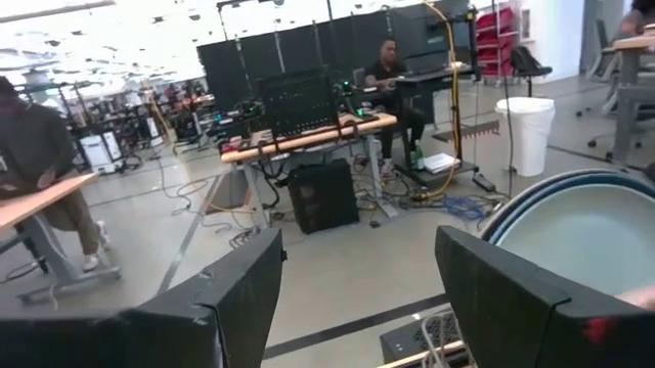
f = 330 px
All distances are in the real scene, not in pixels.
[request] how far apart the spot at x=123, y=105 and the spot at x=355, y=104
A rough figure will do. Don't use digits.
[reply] Three hundred forty-nine centimetres
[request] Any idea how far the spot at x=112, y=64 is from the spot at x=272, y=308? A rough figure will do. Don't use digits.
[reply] Four hundred ninety-three centimetres
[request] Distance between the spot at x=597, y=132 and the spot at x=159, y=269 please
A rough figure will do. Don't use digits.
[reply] Four hundred twenty centimetres
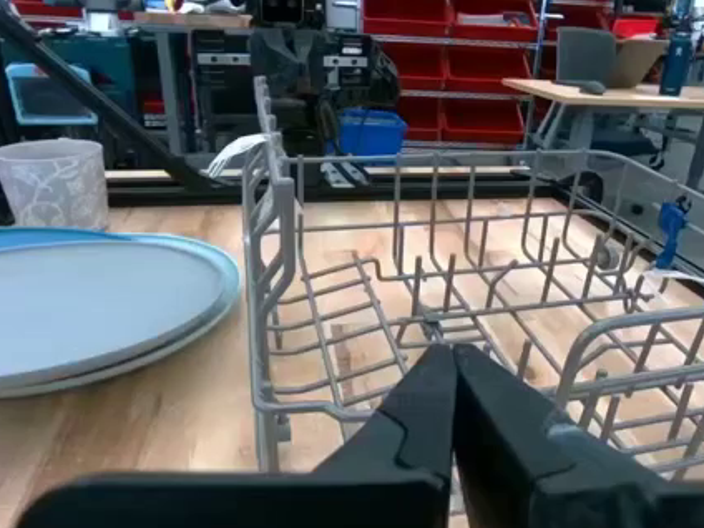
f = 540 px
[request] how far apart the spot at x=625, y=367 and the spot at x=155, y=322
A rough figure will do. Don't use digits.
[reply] Thirty-seven centimetres
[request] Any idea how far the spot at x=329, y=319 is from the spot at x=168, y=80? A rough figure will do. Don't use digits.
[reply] Two hundred forty centimetres
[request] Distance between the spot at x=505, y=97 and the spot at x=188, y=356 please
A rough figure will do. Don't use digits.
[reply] Three hundred sixty-eight centimetres
